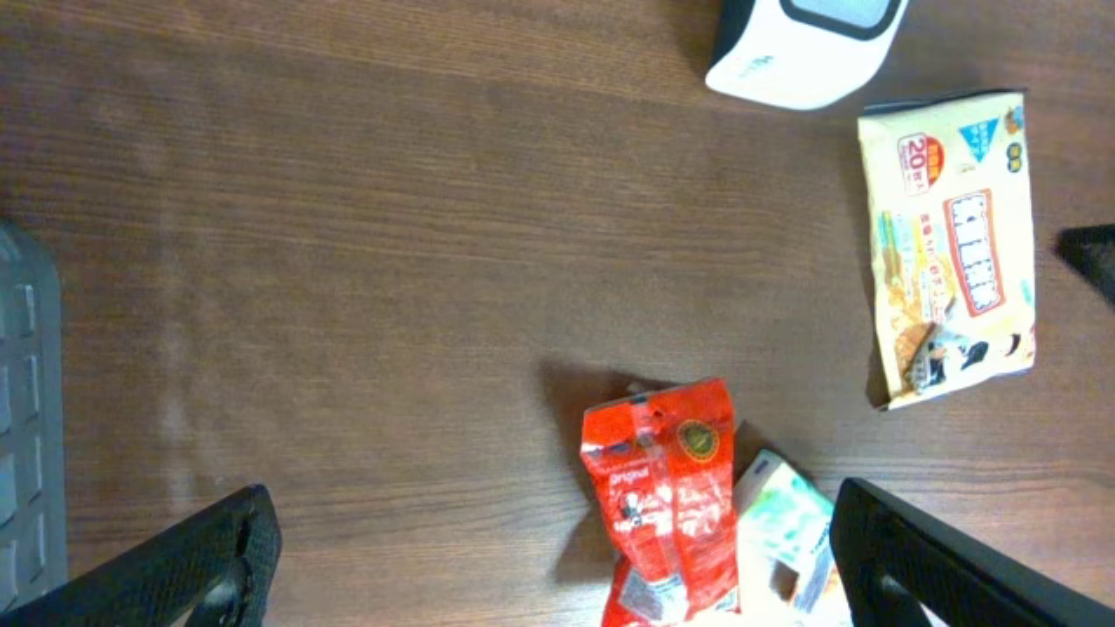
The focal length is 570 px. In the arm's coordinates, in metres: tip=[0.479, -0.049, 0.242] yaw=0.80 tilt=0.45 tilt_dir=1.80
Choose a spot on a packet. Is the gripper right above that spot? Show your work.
Packet: at (946, 159)
Going straight down, the gripper lands at: (452, 336)
Error right in the image: about 0.336 m
Error up in the image: about 0.119 m
Image right, in the arm's axes = (cos(yaw), sin(yaw)) = (cos(0.80), sin(0.80)) = (0.697, 0.717)
Image up, in the arm's axes = (-sin(yaw), cos(yaw)) = (-0.717, 0.697)
Move = error right * image right + error up * image up = 0.336 * (0.697, 0.717) + 0.119 * (-0.717, 0.697) = (0.149, 0.324) m
Goal = tip + move = (0.479, -0.049) + (0.149, 0.324) = (0.628, 0.275) m
Distance to move = sqrt(0.149^2 + 0.324^2) = 0.357 m
Lined up (within 0.02 m)? 0.357 >= 0.02, so no
